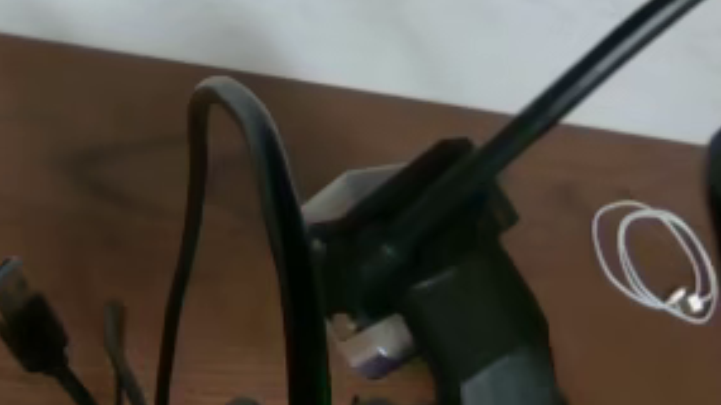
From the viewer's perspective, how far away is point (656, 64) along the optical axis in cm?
73.4

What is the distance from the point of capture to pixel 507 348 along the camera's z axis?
0.18 meters

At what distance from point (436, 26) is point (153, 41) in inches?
8.59

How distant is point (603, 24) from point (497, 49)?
3.43 inches

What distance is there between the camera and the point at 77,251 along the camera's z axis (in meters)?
0.52

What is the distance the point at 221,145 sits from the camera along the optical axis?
1.997 feet

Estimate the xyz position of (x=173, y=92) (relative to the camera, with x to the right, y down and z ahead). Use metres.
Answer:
(-0.142, -0.084, 0.612)

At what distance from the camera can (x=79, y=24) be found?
57.5 cm

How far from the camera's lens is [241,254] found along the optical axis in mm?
572

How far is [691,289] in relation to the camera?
759mm

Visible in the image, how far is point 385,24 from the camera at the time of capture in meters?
0.63

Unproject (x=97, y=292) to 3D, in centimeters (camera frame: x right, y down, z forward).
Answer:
(-16.7, 5.6, 51.3)

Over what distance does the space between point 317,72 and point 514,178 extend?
7.86 inches

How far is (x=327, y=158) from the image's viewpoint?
0.65 meters

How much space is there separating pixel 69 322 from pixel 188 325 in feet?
0.24

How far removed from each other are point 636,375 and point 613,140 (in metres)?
0.24

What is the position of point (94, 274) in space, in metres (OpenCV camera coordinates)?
(-0.170, 0.045, 0.517)
